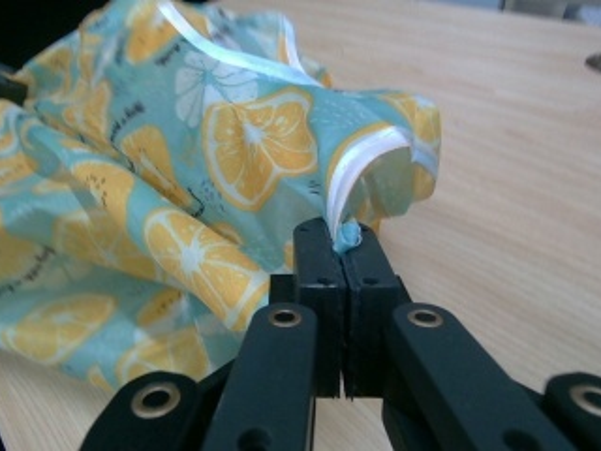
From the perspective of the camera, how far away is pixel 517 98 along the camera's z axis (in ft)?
1.121

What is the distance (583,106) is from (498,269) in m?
0.196

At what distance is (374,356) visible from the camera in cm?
8.2

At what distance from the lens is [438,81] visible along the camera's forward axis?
1.239ft

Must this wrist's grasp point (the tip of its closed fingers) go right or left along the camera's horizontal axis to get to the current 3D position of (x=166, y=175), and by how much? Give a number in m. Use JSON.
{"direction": "left", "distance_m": 0.066}

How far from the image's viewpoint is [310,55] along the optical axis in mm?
451

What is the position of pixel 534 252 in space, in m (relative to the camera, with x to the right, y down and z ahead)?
(0.128, 0.015, 0.225)

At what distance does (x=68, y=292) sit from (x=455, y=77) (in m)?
0.359

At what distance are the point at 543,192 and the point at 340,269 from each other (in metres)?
0.224

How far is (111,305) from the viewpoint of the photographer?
0.187 m

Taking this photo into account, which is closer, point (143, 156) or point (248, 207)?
point (248, 207)

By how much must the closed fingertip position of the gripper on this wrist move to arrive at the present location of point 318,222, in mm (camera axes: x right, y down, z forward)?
(-2, -9, 6)

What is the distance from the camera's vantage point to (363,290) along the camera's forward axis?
0.080 metres

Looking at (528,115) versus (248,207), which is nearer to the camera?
(248,207)

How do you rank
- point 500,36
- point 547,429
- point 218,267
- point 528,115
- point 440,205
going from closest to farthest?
point 547,429 < point 218,267 < point 440,205 < point 528,115 < point 500,36

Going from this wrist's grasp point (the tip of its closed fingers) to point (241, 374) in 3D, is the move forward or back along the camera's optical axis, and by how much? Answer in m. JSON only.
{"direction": "back", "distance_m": 0.054}

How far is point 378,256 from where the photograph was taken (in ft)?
0.302

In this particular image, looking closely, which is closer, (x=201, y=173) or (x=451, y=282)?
(x=201, y=173)

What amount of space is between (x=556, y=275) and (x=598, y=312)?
0.99 inches

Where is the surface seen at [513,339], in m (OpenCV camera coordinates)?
(0.099, 0.053, 0.191)

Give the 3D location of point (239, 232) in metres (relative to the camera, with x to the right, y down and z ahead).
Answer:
(-0.024, 0.003, 0.158)

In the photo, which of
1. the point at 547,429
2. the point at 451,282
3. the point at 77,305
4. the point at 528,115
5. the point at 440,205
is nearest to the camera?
the point at 547,429

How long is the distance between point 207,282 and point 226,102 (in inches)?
2.99

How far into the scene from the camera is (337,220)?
103mm

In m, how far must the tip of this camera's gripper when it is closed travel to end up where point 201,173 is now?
0.077

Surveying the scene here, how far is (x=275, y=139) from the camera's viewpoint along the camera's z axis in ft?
0.473
